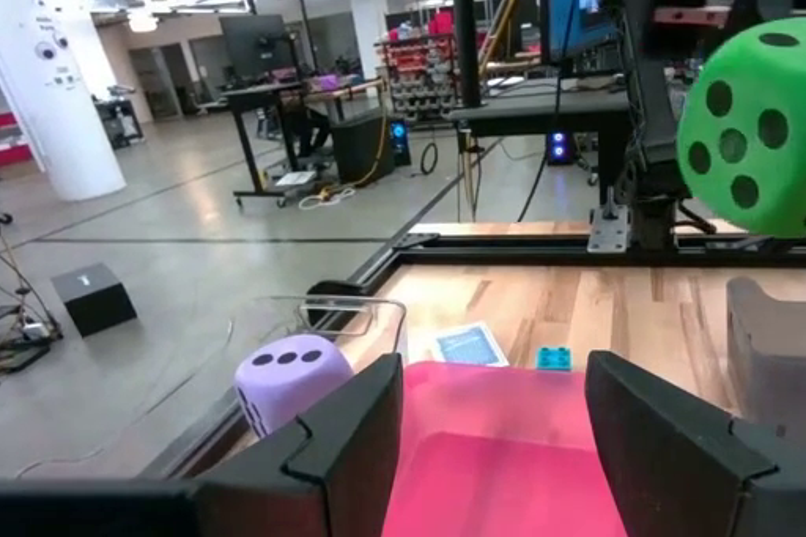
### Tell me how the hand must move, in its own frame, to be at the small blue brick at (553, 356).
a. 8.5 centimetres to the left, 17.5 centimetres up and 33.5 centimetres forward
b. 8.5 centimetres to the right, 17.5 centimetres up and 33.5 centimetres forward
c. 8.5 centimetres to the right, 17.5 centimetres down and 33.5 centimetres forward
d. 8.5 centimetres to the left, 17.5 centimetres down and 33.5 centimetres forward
c

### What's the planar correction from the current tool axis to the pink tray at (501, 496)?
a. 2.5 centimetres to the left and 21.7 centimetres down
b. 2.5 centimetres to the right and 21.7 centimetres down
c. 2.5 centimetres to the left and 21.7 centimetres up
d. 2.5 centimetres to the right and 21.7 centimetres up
b

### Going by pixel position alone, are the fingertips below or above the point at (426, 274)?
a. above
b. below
b

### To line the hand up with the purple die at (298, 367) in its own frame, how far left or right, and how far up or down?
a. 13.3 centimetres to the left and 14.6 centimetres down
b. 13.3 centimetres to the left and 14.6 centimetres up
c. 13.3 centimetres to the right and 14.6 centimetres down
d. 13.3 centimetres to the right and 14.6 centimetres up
a

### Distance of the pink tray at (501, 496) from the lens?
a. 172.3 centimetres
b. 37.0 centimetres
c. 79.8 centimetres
b

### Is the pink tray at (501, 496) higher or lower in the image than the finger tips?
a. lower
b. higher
a

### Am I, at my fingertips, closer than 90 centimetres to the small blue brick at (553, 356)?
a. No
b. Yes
b

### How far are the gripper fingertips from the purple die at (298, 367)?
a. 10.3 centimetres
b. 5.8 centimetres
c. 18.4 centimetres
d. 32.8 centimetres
d

